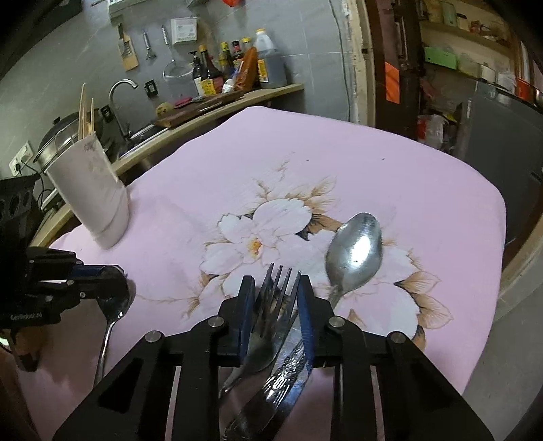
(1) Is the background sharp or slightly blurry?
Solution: Slightly blurry
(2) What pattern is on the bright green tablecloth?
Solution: It's pale pink, with a floral pattern.
(3) What distance separates the point at (380, 186) from the camera?
Solution: ~17.4cm
(4) the depth at the cloth near (424, 190)?
Solution: ~15.5cm
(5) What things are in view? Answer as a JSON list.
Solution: ["table with a floral cover", "spoons", "black gripper fingers", "white container with sticks", "bottles", "faucet", "wooden counter", "hanging utensils", "shelves"]
